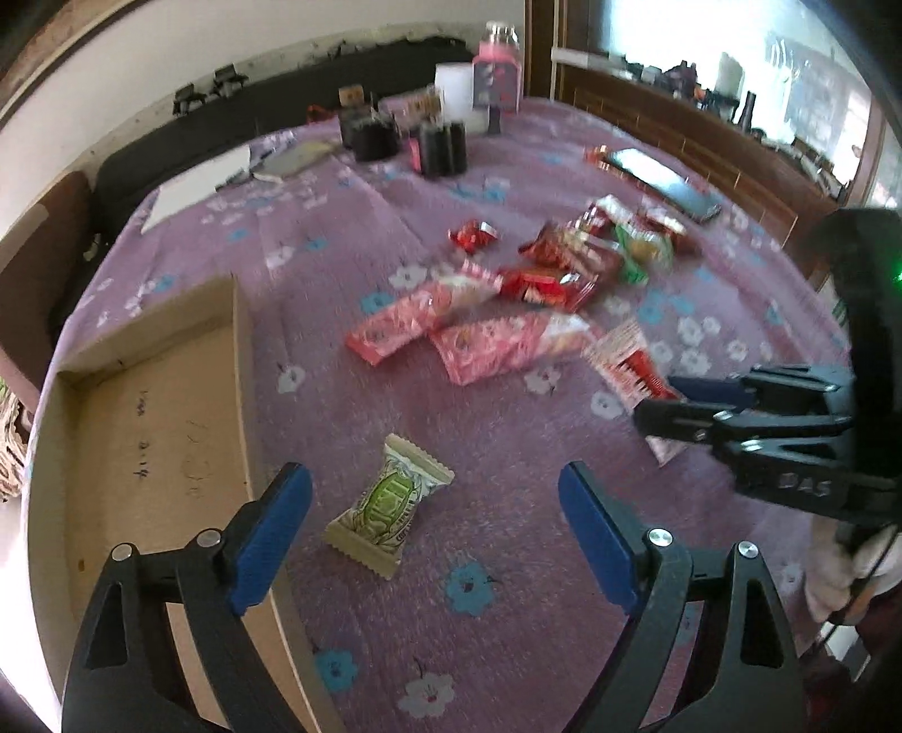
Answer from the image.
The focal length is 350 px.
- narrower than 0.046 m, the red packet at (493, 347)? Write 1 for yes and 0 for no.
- 1
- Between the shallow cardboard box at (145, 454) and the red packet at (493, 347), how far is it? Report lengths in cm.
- Around 22.0 cm.
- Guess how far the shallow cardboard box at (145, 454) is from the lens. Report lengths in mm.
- Around 156 mm.
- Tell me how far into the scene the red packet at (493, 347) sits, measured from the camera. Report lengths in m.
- Around 0.178 m.
